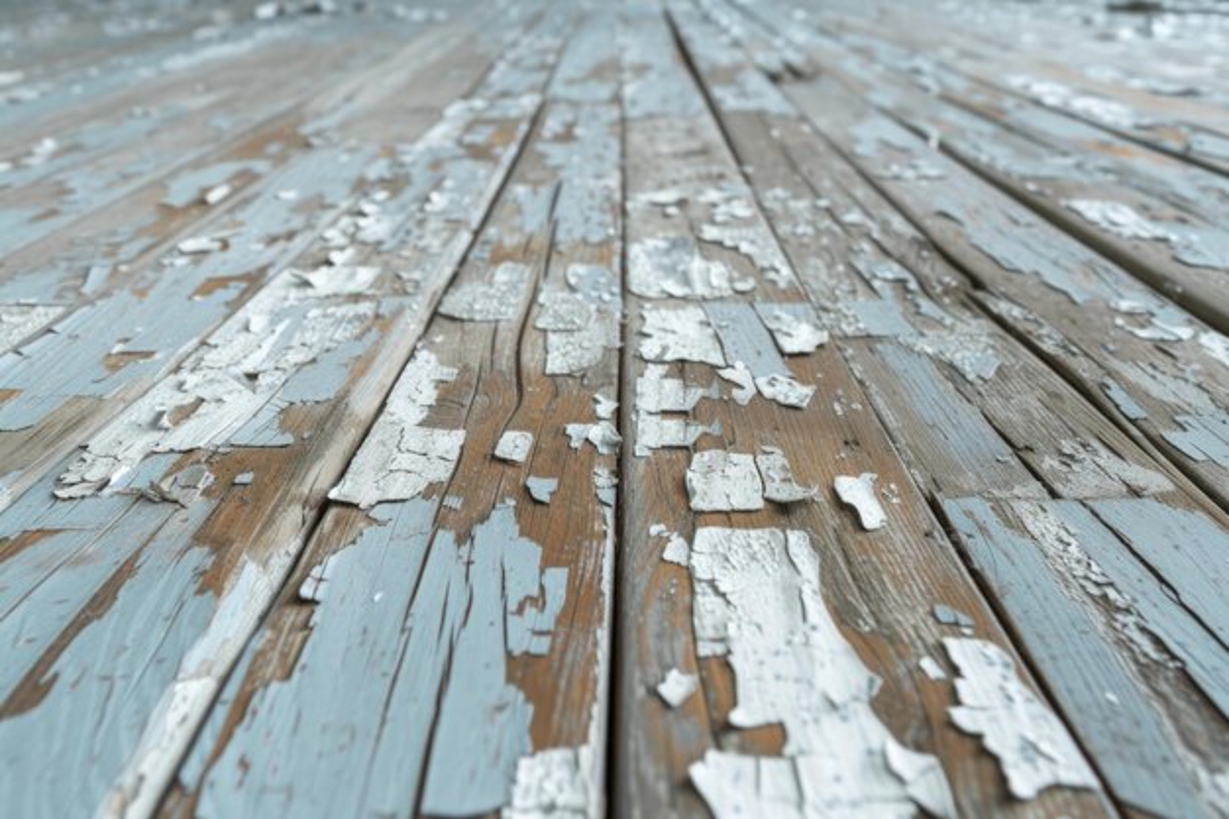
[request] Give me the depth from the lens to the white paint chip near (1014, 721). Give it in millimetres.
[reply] 274 mm
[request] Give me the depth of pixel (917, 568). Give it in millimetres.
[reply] 322 mm
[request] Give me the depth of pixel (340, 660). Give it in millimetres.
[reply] 296 mm
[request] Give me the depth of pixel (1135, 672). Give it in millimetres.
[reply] 287 mm
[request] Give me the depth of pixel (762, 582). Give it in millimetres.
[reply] 316 mm
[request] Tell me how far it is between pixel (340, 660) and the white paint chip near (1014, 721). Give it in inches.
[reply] 8 in
